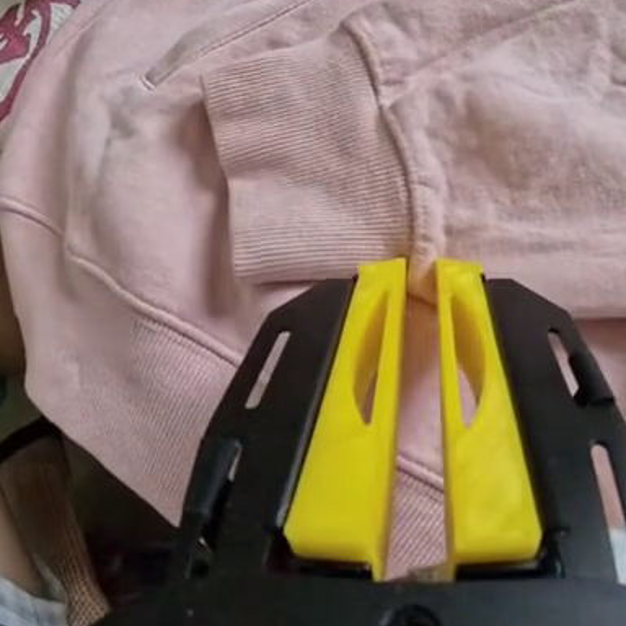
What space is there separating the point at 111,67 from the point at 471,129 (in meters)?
0.22

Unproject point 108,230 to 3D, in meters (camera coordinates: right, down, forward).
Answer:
(-0.105, -0.039, 0.224)

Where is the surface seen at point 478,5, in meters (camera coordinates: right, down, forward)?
(0.091, -0.181, 0.221)

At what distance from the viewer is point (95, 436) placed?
22.0 centimetres

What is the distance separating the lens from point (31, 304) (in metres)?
0.24

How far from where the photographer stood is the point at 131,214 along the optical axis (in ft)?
0.73

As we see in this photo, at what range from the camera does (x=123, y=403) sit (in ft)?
0.72

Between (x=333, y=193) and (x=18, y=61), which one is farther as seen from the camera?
(x=18, y=61)

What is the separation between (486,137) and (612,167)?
0.227ft

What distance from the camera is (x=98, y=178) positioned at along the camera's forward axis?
0.23 m

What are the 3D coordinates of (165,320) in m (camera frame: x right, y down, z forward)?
(-0.069, 0.004, 0.214)

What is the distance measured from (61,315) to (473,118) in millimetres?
240

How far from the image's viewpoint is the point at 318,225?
0.20 metres

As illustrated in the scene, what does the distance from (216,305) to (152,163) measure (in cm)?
8.2

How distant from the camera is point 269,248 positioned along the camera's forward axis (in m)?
0.20

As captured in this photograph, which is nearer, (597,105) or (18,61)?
(597,105)

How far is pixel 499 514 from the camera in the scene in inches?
2.42

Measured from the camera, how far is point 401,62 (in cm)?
22.0

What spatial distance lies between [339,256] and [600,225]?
0.13 meters

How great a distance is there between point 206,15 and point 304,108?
11.7cm

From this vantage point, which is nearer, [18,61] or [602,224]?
[602,224]
